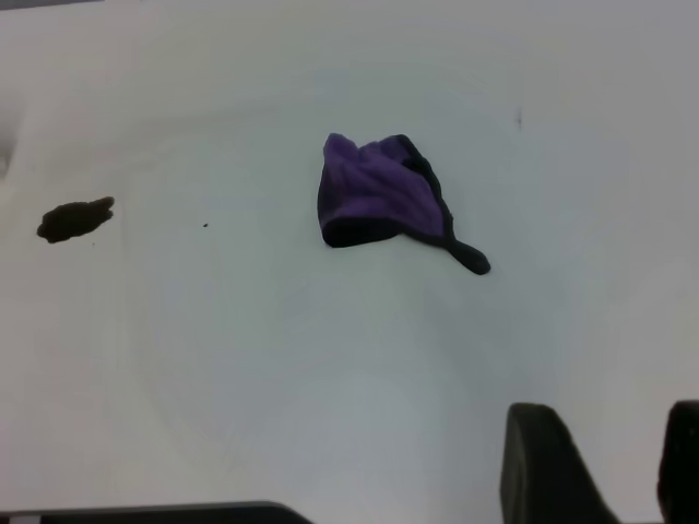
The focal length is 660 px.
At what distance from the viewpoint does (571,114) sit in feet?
2.040

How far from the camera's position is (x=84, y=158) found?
658 mm

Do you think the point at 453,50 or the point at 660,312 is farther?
the point at 453,50

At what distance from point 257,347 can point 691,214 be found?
0.372m

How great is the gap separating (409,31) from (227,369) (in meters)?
0.410

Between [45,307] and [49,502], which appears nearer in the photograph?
[49,502]

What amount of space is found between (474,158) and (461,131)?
1.40 inches

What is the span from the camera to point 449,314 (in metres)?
0.527

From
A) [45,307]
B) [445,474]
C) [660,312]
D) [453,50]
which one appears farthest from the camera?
[453,50]

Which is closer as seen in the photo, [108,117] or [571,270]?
[571,270]

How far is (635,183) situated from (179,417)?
423mm

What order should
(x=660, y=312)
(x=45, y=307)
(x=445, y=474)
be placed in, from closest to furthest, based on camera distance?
(x=445, y=474)
(x=660, y=312)
(x=45, y=307)

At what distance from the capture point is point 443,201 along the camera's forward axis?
0.578m

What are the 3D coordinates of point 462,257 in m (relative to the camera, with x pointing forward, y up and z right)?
(0.551, 0.009, 0.099)

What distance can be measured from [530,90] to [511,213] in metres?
0.148

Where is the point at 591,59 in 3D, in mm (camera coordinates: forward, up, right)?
(656, 204, 242)

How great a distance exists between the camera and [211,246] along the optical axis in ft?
1.926

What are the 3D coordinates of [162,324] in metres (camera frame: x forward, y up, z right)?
(0.551, -0.047, -0.150)

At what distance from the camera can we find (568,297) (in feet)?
1.719

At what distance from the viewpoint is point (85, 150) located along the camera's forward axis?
26.15 inches

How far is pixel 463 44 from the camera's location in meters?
0.687

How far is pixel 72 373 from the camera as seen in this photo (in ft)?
1.762

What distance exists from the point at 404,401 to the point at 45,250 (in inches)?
13.86
